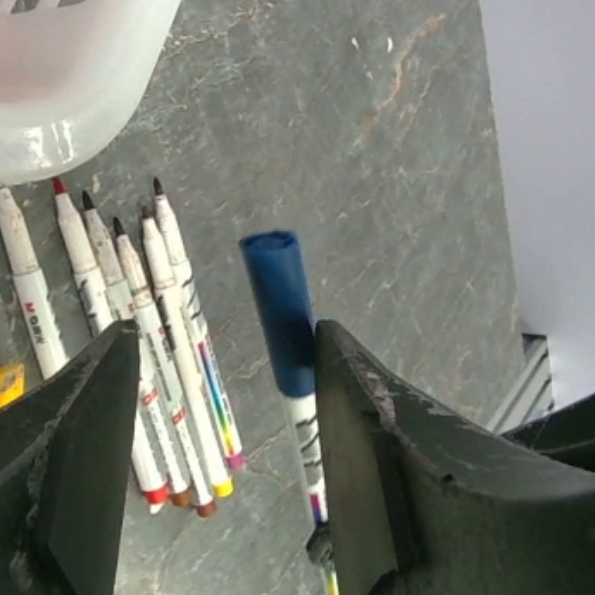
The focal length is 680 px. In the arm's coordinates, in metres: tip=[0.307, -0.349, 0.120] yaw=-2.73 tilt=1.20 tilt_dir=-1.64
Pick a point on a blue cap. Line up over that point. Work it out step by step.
Blue cap: pixel (271, 254)
Going straight down, the gripper lands at: (224, 332)
Offset right in the image ≈ -0.008 m (measured parallel to the ground, though from here the point appears right of the landing spot)
Offset up in the image ≈ 0.015 m
Image right, in the arm's axes = (cos(yaw), sin(yaw)) = (cos(-2.73), sin(-2.73)) = (-0.916, -0.400)
Image up, in the arm's axes = (-sin(yaw), cos(yaw)) = (0.400, -0.916)
Move = offset right × image right + offset up × image up = -0.008 × (-0.916, -0.400) + 0.015 × (0.400, -0.916) = (0.013, -0.011) m
New position = tip + move = (0.307, -0.349) + (0.013, -0.011) = (0.320, -0.360) m
Length of the move = √(0.013² + (-0.011)²) = 0.017 m
Lined up before moving (within 0.02 m)? 0.017 < 0.02, so yes
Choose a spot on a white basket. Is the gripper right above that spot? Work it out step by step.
White basket: pixel (23, 66)
Going straight down, the gripper lands at: (224, 332)
Offset right in the image ≈ -0.041 m
Offset up in the image ≈ 0.053 m
Image right, in the arm's axes = (cos(yaw), sin(yaw)) = (cos(-2.73), sin(-2.73)) = (-0.916, -0.400)
Image up, in the arm's axes = (-sin(yaw), cos(yaw)) = (0.400, -0.916)
Move = offset right × image right + offset up × image up = -0.041 × (-0.916, -0.400) + 0.053 × (0.400, -0.916) = (0.059, -0.032) m
New position = tip + move = (0.307, -0.349) + (0.059, -0.032) = (0.366, -0.381) m
Length of the move = √(0.059² + (-0.032)²) = 0.067 m
Lined up (within 0.02 m)? 0.067 ≥ 0.02, so no
